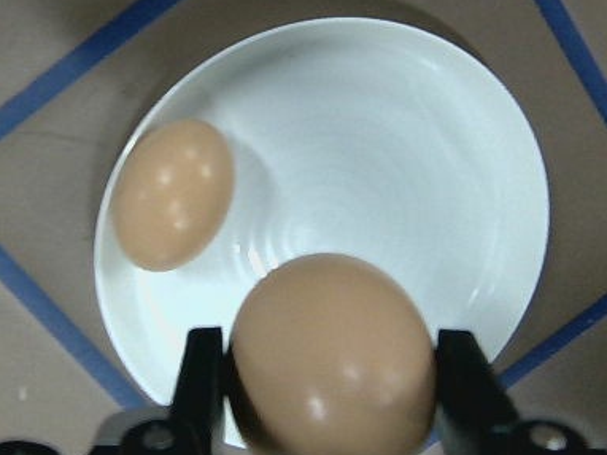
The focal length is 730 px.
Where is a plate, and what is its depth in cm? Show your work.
Location: (385, 150)
Edge pixels: (96, 231), (543, 170)
Apparent span = √((543 - 96)² + (231 - 170)²) = 451 px
Physical span ≈ 18.2 cm
Depth = focal length · physical span / apparent span = 730 · 18.2 / 451 = 29.5 cm
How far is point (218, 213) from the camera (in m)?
0.27
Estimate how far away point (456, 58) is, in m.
0.29
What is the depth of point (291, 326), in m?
0.13
